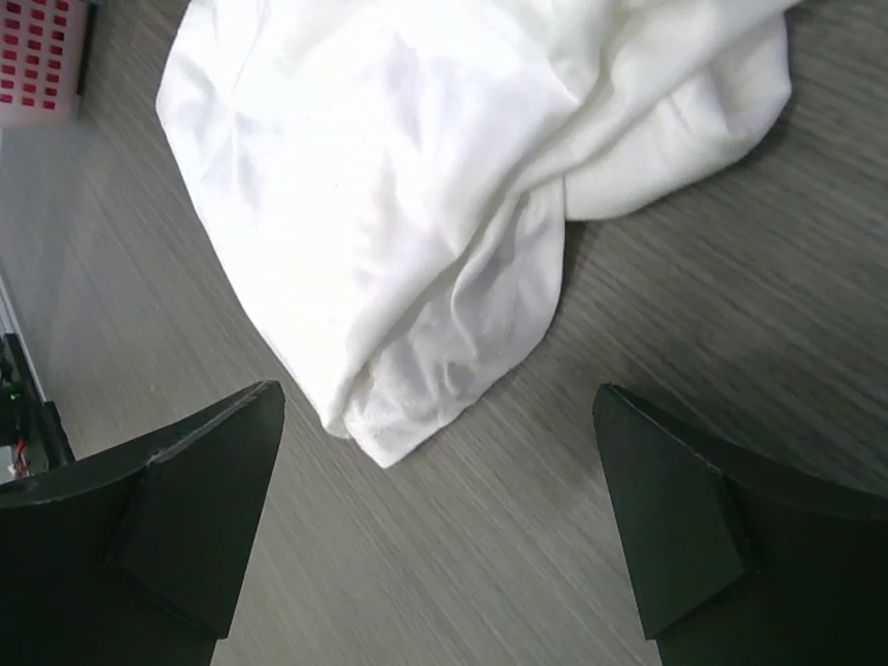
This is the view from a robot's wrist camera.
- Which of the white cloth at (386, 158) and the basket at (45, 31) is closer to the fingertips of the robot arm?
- The white cloth.
